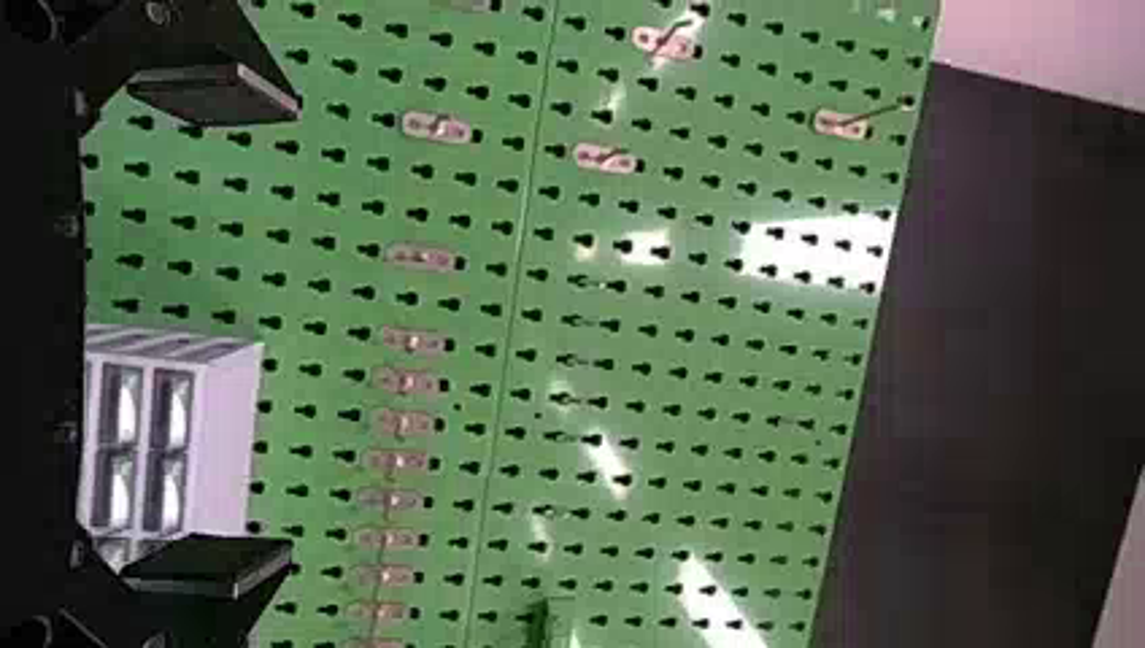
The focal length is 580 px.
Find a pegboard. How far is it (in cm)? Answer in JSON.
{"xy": [646, 306], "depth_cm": 74.1}
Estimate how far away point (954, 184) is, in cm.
86.7
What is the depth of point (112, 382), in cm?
51.5
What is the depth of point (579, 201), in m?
0.725
